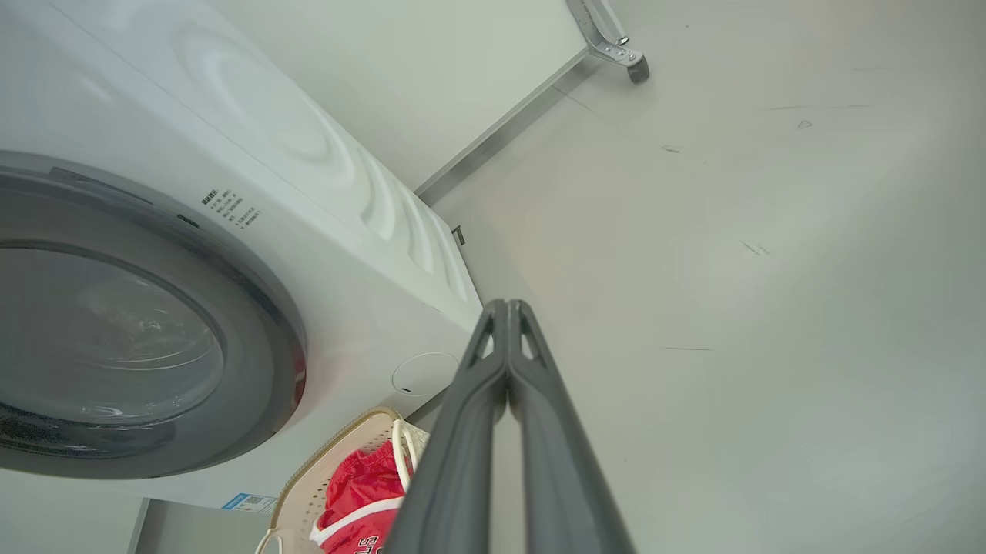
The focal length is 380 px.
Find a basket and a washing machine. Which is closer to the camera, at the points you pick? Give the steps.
Basket: at (378, 425), depth: about 55.4 cm
Washing machine: at (241, 302), depth: about 38.4 cm
Comparison: 38.4 < 55.4
Answer: washing machine
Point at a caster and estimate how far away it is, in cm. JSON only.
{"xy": [638, 71], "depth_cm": 81.5}
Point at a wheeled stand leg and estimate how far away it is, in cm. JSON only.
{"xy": [597, 24], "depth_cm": 88.1}
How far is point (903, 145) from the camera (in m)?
0.444
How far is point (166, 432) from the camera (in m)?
0.488
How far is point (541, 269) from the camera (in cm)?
70.0
